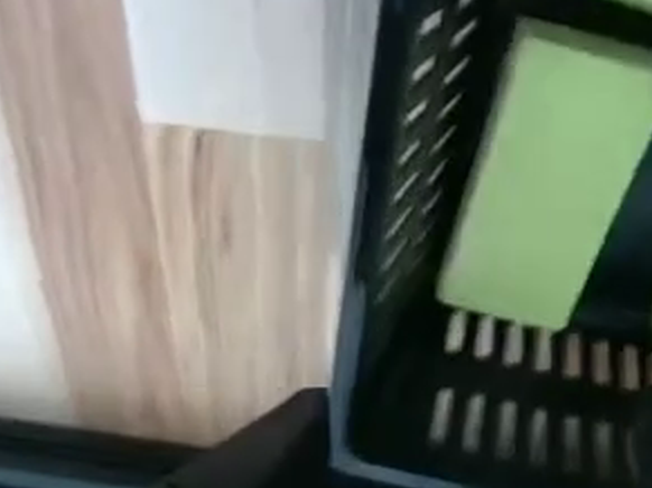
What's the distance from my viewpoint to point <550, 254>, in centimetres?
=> Looking through the camera, point <550, 254> is about 14.7 cm away.
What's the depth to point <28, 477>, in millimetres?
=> Point <28, 477> has a depth from the camera of 234 mm.
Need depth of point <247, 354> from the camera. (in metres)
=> The distance from the camera to point <247, 354> is 0.206 m.
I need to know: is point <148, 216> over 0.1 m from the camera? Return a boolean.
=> true
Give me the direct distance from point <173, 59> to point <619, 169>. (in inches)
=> Measured point to point, point <173, 59> and point <619, 169> are 3.9 in apart.
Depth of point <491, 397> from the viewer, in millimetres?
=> Point <491, 397> sits 155 mm from the camera.
